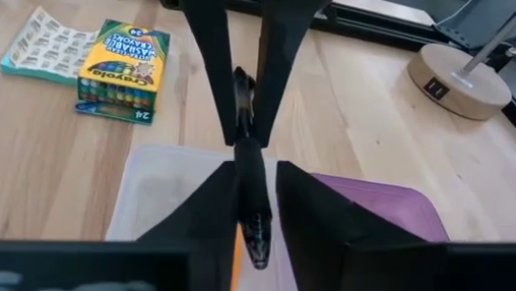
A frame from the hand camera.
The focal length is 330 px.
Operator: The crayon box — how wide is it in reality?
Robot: Looks like 72 millimetres.
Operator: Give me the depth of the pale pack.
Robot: Approximately 328 millimetres.
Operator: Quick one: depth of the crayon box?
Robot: 313 millimetres.
